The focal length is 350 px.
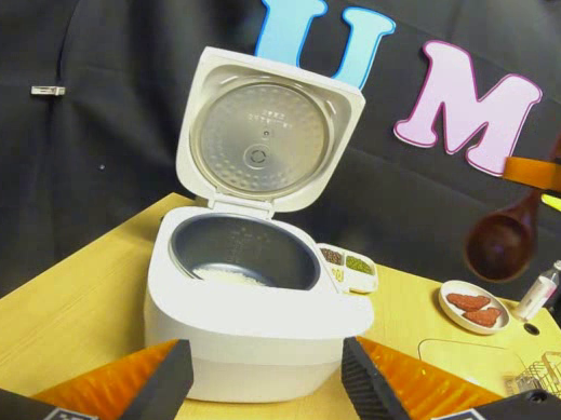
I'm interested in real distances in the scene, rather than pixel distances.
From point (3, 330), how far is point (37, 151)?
25.27 inches

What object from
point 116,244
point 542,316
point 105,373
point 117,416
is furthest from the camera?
point 542,316

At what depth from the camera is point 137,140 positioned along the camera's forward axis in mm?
838

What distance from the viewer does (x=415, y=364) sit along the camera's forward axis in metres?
0.119

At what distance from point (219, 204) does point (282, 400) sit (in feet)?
1.091

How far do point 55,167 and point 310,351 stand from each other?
0.872 meters

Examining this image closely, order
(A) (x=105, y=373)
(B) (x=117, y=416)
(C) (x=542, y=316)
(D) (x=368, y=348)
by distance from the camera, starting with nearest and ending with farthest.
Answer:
(B) (x=117, y=416) < (A) (x=105, y=373) < (D) (x=368, y=348) < (C) (x=542, y=316)

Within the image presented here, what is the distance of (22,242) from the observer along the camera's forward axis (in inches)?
31.03

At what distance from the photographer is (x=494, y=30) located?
0.633m

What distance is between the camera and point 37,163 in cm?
76.2

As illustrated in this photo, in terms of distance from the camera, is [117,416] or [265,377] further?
[265,377]

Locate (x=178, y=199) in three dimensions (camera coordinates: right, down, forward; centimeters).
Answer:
(-25.9, -2.9, 85.2)

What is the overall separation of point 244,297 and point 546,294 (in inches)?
30.48

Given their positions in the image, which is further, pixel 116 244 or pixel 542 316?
pixel 542 316

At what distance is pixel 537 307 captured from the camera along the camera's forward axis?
2.144ft

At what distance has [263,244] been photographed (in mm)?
532

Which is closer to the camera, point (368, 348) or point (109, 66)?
point (368, 348)

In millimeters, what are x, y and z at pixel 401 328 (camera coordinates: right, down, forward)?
(230, 259, 594)

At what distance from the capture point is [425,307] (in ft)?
2.265

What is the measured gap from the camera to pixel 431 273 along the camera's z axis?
0.904 meters

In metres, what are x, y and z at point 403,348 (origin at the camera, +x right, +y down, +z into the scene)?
(0.217, 0.278, 0.535)

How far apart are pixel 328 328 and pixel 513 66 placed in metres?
0.847

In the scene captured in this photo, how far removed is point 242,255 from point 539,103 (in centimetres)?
85.0
